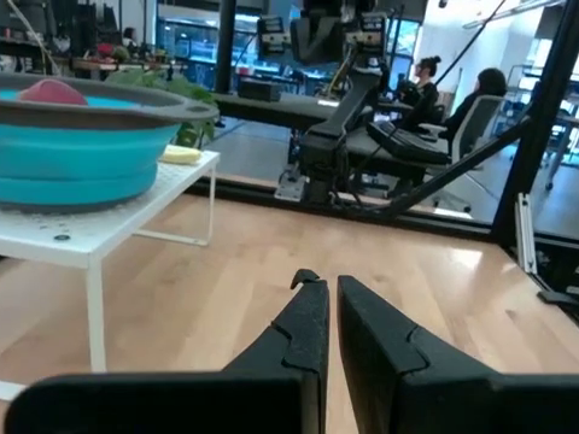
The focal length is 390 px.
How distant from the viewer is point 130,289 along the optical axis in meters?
0.445

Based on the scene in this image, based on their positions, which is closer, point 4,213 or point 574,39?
point 4,213

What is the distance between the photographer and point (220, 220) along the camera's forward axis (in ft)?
2.214

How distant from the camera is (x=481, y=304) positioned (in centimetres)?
52.4

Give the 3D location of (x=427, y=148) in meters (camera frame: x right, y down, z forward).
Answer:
(0.389, -0.192, 1.097)

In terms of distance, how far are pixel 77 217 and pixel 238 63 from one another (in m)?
1.123

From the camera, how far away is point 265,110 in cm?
122.0

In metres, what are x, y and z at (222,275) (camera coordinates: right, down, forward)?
(-0.086, 0.076, 0.505)

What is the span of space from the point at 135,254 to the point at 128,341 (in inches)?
7.01

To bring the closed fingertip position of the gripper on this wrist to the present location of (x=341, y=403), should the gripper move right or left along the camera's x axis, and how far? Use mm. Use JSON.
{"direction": "right", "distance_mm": 33}

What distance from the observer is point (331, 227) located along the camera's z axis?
0.714 meters

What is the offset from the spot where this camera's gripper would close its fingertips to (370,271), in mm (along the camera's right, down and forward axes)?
(108, 60, 460)

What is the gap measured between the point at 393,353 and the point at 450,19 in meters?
4.646

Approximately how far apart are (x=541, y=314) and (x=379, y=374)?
22.17 inches

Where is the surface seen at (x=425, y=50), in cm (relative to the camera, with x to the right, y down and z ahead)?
(142.3, -175.1, 407.4)

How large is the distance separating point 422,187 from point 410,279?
24.0cm

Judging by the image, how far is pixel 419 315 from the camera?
477 mm

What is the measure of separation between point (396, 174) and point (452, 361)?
1146mm

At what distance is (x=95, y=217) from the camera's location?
28.2cm

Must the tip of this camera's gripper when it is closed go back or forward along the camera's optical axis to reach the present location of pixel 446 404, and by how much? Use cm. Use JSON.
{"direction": "back", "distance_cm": 6.5}

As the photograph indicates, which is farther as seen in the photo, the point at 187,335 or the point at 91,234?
the point at 187,335

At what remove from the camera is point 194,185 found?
783 millimetres

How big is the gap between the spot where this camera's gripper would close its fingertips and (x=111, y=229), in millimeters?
207

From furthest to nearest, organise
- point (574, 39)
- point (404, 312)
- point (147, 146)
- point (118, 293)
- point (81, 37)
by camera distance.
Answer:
1. point (81, 37)
2. point (574, 39)
3. point (404, 312)
4. point (118, 293)
5. point (147, 146)

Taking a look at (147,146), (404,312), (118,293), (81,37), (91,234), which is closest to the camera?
(91,234)

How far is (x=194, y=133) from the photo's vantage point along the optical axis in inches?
25.13
